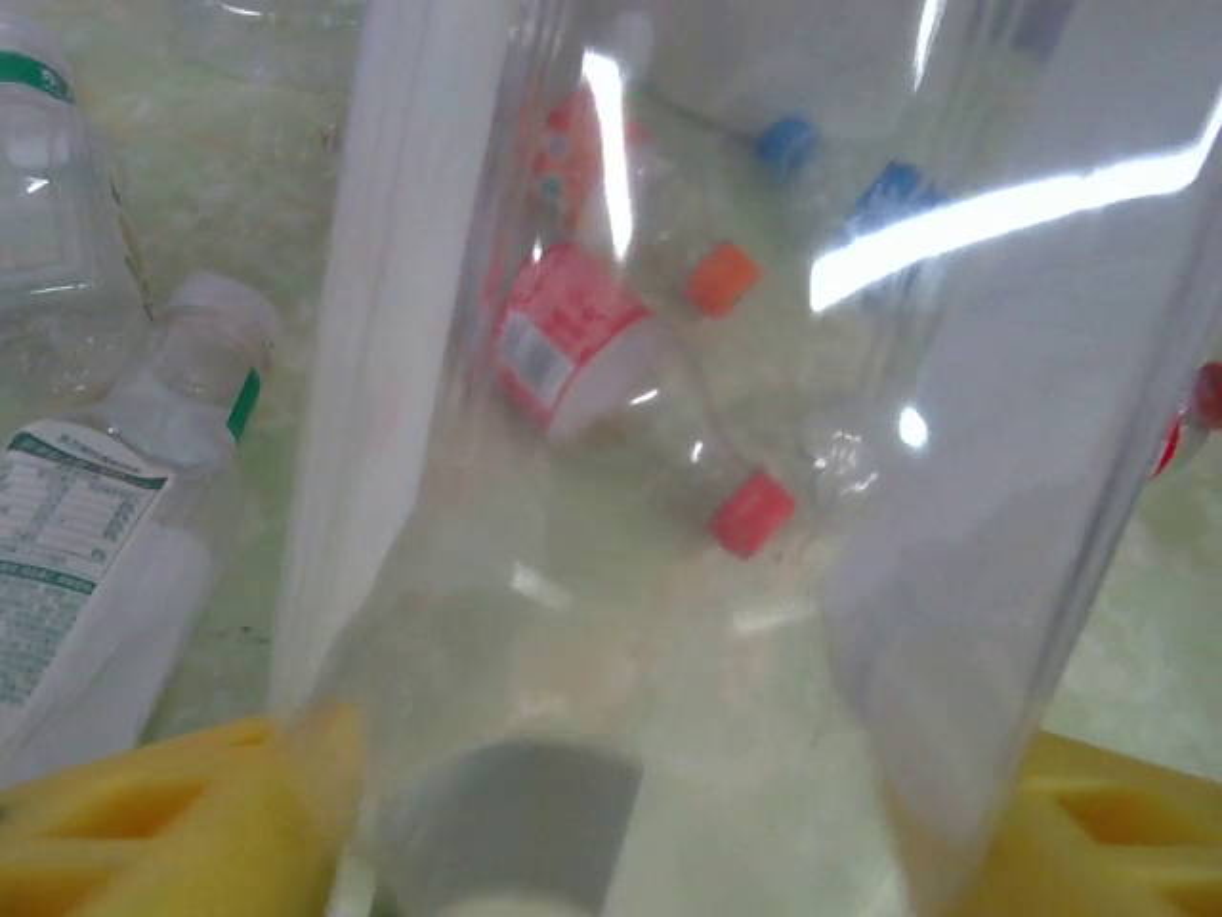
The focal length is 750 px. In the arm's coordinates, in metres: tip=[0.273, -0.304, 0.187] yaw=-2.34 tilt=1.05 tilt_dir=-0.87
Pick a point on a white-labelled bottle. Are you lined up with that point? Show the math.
White-labelled bottle: pixel (96, 554)
Going straight down, the gripper lands at: (523, 811)
Offset right in the picture ≈ -0.119 m
Offset up in the picture ≈ 0.049 m
Picture right, in the arm's axes = (cos(yaw), sin(yaw)) = (cos(-2.34), sin(-2.34)) = (-0.696, -0.718)
Picture up, in the arm's axes = (-sin(yaw), cos(yaw)) = (0.718, -0.696)
Move = offset right × picture right + offset up × picture up = -0.119 × (-0.696, -0.718) + 0.049 × (0.718, -0.696) = (0.118, 0.051) m
Goal = tip + move = (0.273, -0.304) + (0.118, 0.051) = (0.391, -0.253) m
Distance to move = √(0.118² + 0.051²) = 0.129 m
Lined up (within 0.02 m)? 0.129 ≥ 0.02, so no
